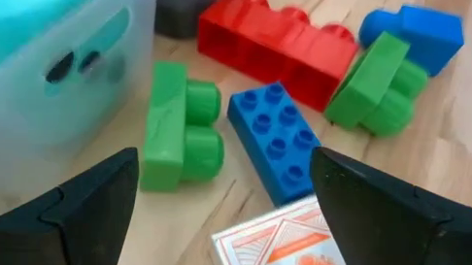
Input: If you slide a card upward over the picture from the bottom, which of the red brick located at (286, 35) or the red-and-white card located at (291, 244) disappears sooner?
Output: the red-and-white card
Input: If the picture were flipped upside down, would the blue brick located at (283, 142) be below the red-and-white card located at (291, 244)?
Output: yes
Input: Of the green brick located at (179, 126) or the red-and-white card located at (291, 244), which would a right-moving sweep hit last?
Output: the red-and-white card
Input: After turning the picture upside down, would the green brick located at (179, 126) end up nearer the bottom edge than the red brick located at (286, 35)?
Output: no
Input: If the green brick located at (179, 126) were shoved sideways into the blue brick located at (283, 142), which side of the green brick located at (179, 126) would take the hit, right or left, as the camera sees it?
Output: right
